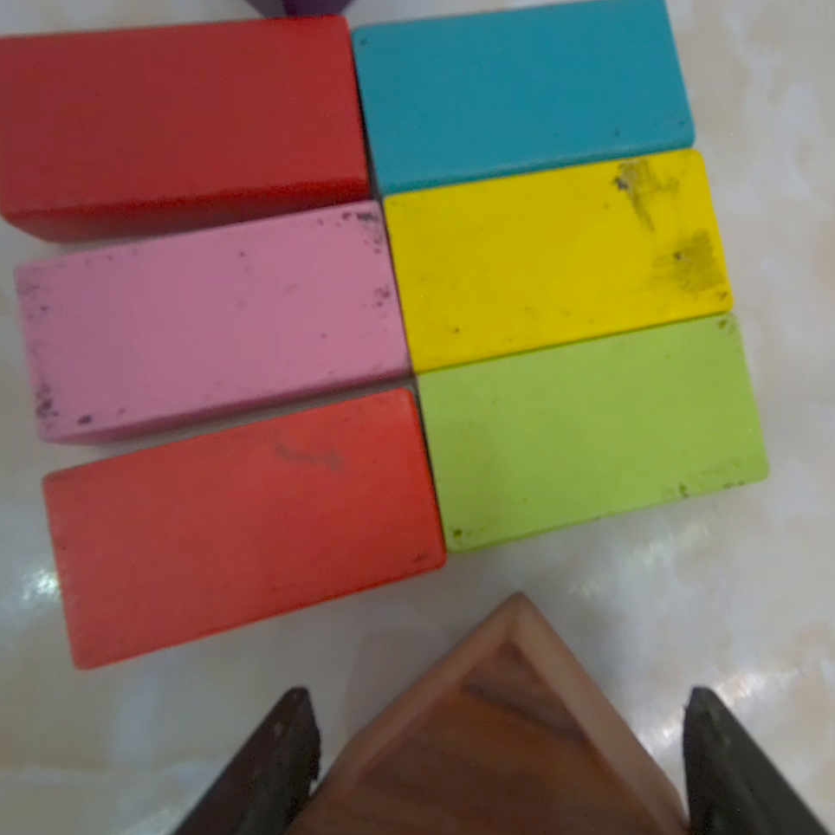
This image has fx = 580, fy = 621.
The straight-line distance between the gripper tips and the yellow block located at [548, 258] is 7 centimetres.
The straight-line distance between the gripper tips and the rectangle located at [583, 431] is 5 centimetres.
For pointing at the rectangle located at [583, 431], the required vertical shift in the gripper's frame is up.
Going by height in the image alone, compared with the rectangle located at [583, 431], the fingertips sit lower.
